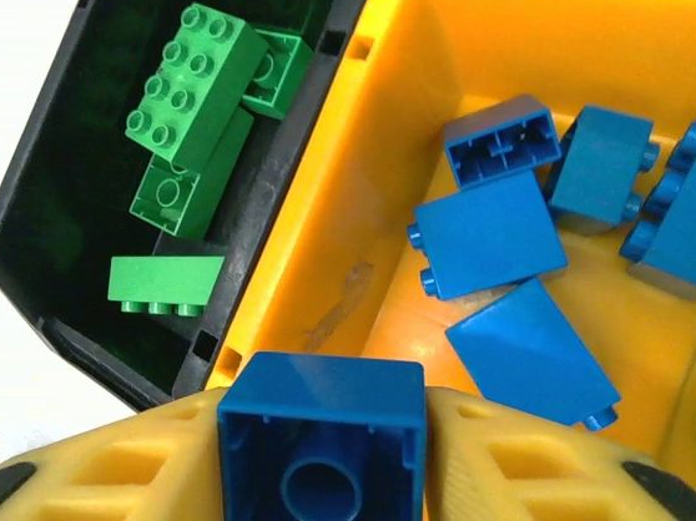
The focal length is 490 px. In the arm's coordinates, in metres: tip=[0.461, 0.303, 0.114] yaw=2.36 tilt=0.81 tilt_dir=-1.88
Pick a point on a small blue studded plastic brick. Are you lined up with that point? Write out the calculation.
Small blue studded plastic brick: pixel (484, 237)
Spot straight below the gripper: (329, 412)
Gap right in the image ~ 0.024 m
Gap up in the image ~ 0.046 m
Image right, in the arm's axes = (cos(yaw), sin(yaw)) = (cos(2.36), sin(2.36)) = (-0.710, 0.704)
Image up, in the arm's axes = (-sin(yaw), cos(yaw)) = (-0.704, -0.710)
Move = gap right * image right + gap up * image up = 0.024 * (-0.710, 0.704) + 0.046 * (-0.704, -0.710) = (-0.049, -0.016) m
Goal = tip + move = (0.461, 0.303) + (-0.049, -0.016) = (0.412, 0.287) m
Length of the move = sqrt((-0.049)**2 + (-0.016)**2) = 0.052 m
Lined up (within 0.02 m)? 0.052 >= 0.02, so no
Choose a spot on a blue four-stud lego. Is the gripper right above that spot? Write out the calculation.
Blue four-stud lego: pixel (676, 252)
Spot straight below the gripper: (329, 412)
Gap right in the image ~ 0.072 m
Gap up in the image ~ 0.036 m
Image right, in the arm's axes = (cos(yaw), sin(yaw)) = (cos(2.36), sin(2.36)) = (-0.710, 0.704)
Image up, in the arm's axes = (-sin(yaw), cos(yaw)) = (-0.704, -0.710)
Move = gap right * image right + gap up * image up = 0.072 * (-0.710, 0.704) + 0.036 * (-0.704, -0.710) = (-0.076, 0.025) m
Goal = tip + move = (0.461, 0.303) + (-0.076, 0.025) = (0.385, 0.328) m
Length of the move = sqrt((-0.076)**2 + 0.025**2) = 0.080 m
Lined up (within 0.02 m)? 0.080 >= 0.02, so no
